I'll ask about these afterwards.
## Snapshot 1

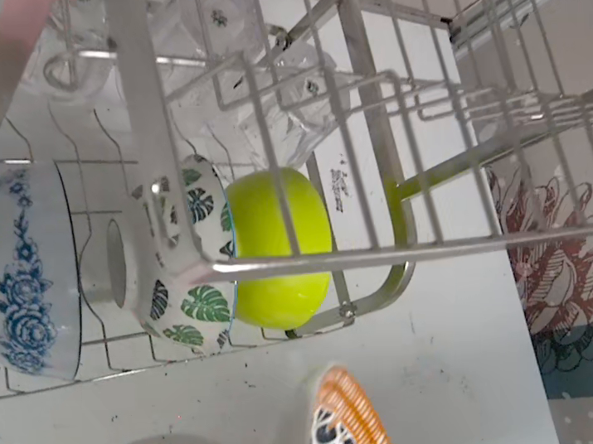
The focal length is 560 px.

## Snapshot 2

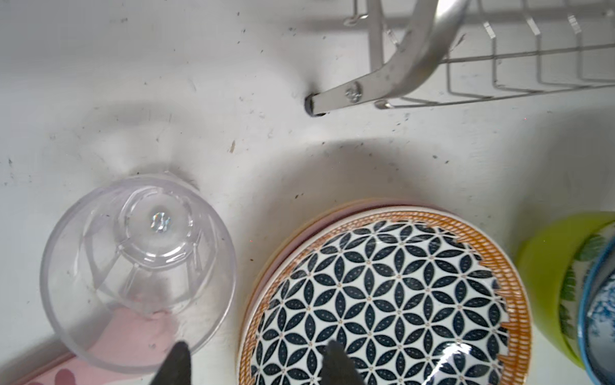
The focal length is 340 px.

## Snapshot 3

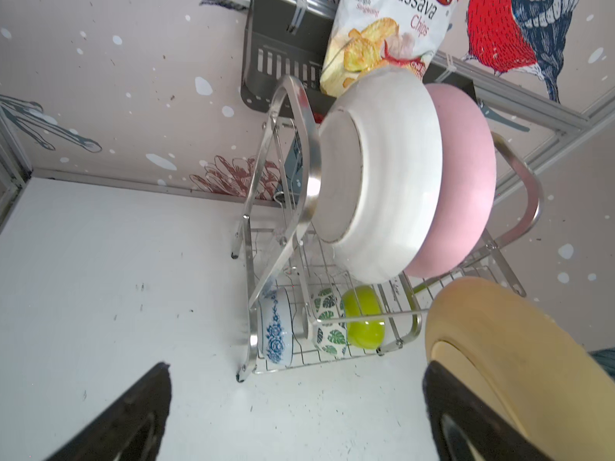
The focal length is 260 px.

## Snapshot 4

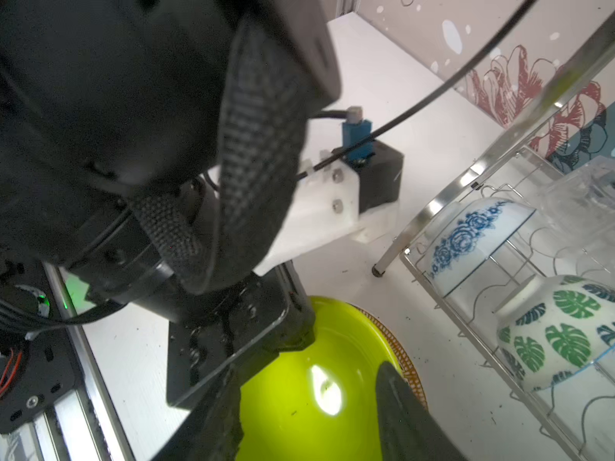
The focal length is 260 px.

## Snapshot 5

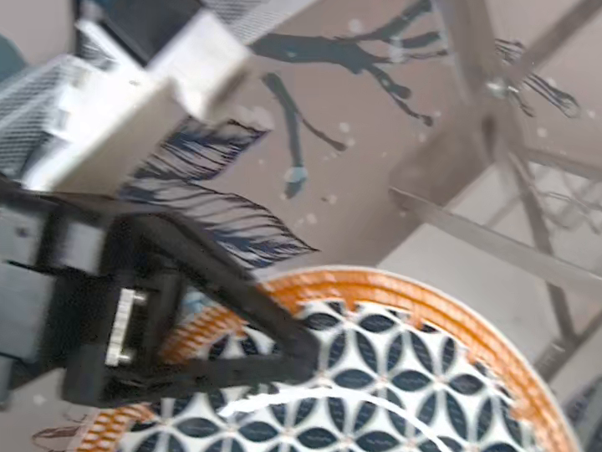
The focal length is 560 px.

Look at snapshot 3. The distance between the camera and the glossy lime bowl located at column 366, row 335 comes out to 46.1 cm.
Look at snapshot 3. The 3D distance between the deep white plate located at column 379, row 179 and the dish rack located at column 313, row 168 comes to 5.2 cm.
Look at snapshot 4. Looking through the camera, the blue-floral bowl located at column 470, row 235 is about 22.5 cm away.
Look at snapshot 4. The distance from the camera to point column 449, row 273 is 23.6 cm.
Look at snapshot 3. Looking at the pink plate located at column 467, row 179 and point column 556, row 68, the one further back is point column 556, row 68.
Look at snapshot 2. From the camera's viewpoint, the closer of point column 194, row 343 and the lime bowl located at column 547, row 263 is point column 194, row 343.
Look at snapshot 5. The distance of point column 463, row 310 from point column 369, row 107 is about 61.1 cm.
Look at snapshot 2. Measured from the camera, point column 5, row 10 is 17.7 cm away.
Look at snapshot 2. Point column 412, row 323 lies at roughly 28.4 cm from the camera.
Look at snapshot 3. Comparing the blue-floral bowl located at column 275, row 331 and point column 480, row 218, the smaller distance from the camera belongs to point column 480, row 218.
